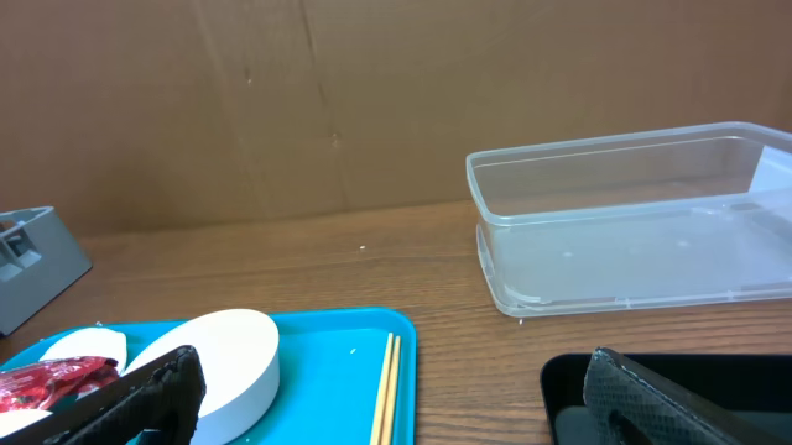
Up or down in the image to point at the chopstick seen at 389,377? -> down
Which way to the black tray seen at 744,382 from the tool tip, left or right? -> right
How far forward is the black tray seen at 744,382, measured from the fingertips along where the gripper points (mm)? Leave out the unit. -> 114
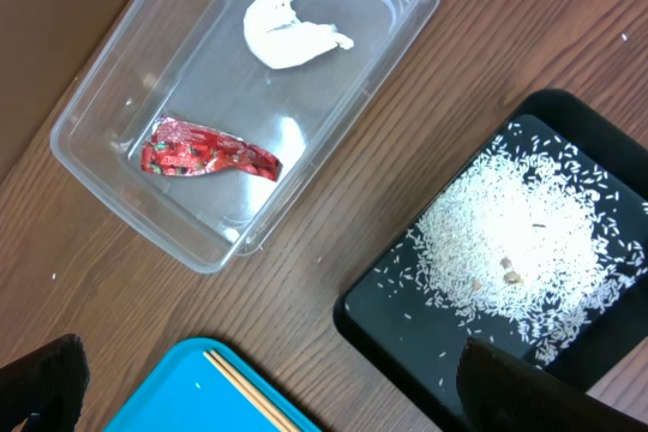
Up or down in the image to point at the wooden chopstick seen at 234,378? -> down
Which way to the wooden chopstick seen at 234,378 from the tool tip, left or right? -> left
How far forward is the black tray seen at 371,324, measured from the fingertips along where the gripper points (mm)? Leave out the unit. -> 221
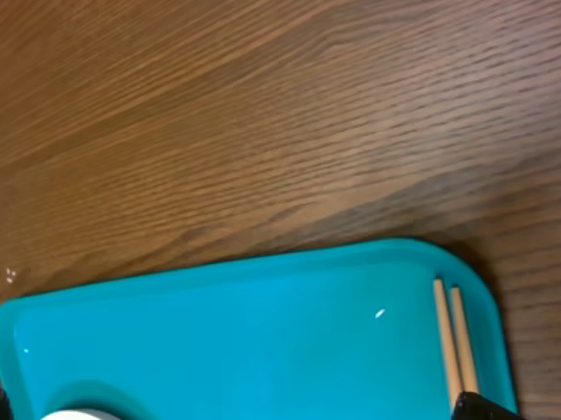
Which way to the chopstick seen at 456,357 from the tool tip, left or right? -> right
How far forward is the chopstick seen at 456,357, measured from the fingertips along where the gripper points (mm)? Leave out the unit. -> 125
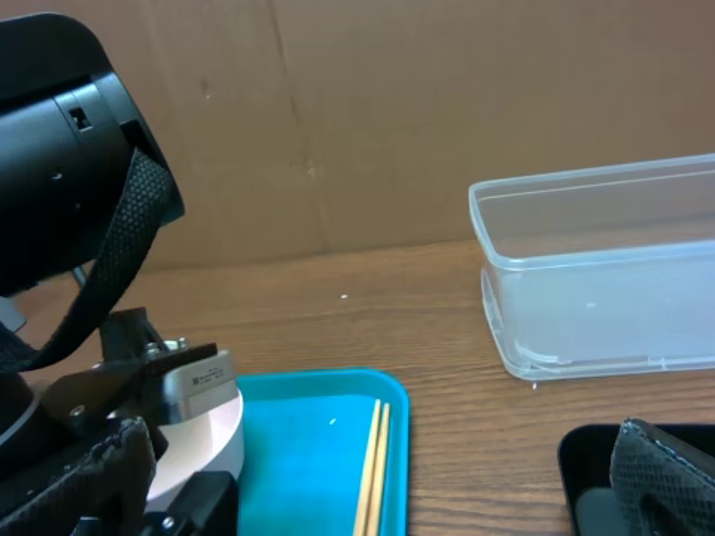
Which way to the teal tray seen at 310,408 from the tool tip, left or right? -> left
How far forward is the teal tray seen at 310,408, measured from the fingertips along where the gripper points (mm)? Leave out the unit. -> 224
